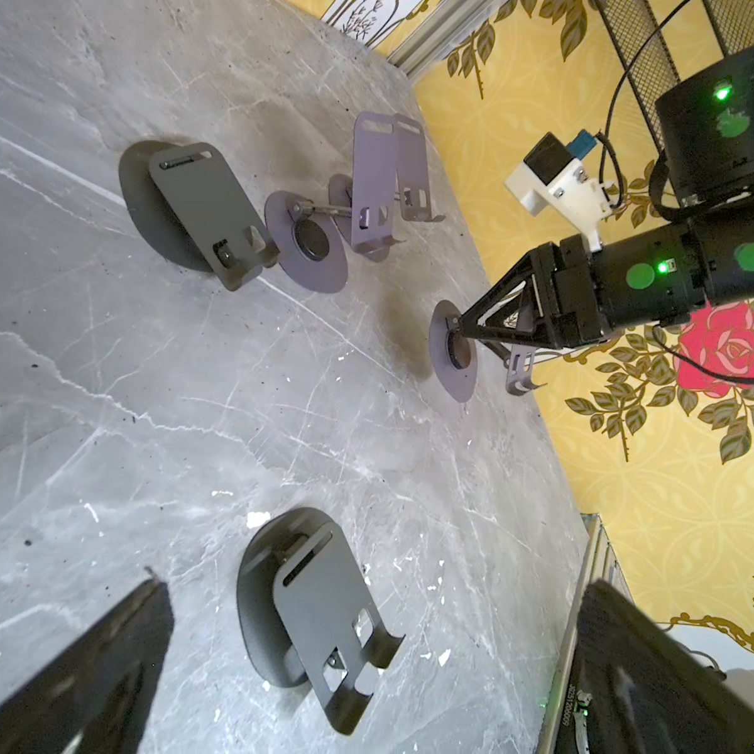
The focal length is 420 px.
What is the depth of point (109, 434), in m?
0.194
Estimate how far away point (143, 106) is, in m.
0.262
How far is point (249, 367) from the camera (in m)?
0.264
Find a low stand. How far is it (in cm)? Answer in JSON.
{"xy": [312, 626], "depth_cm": 22.2}
